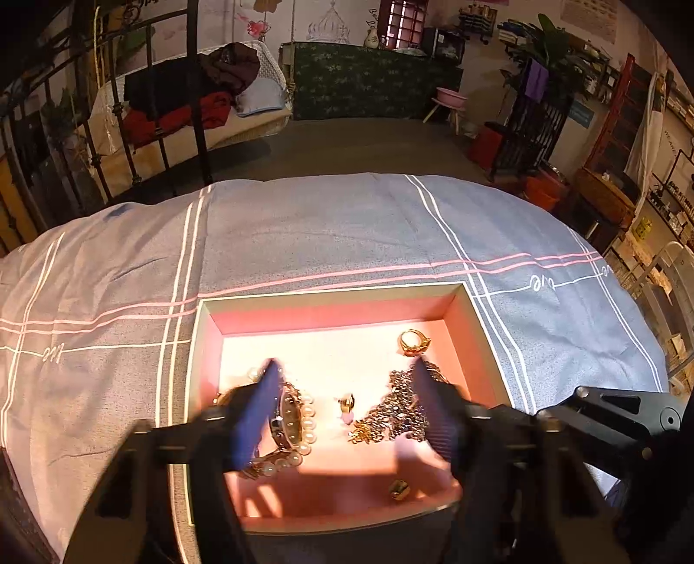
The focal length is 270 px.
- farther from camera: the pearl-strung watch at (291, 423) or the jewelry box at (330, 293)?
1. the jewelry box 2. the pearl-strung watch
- 1.
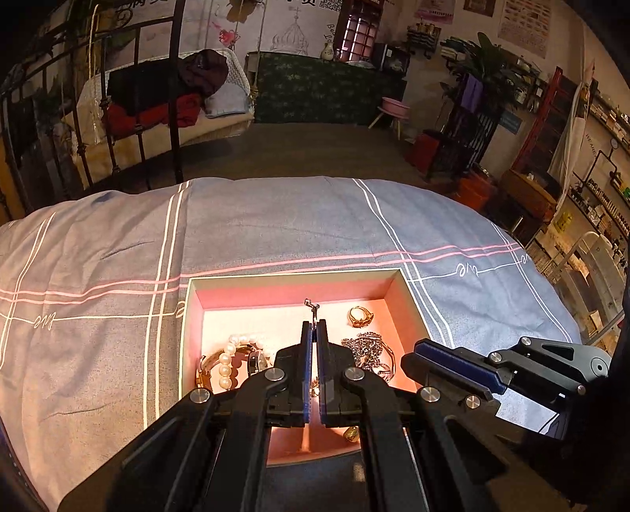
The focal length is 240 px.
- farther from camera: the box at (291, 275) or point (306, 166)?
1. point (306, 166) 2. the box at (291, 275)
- 1.
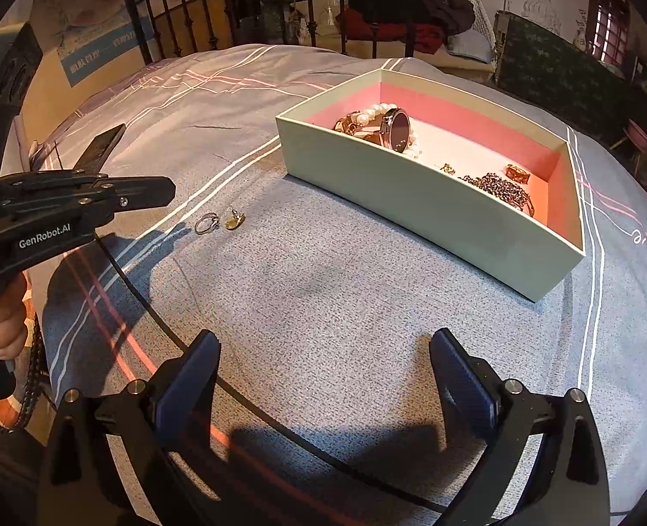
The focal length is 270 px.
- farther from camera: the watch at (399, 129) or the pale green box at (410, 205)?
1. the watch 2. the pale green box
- 1.
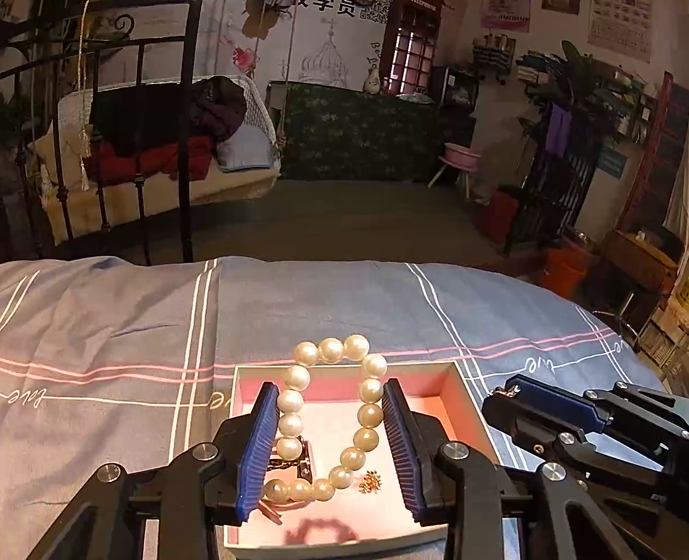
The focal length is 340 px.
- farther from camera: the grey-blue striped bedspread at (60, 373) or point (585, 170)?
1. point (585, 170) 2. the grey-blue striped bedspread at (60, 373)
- 1.
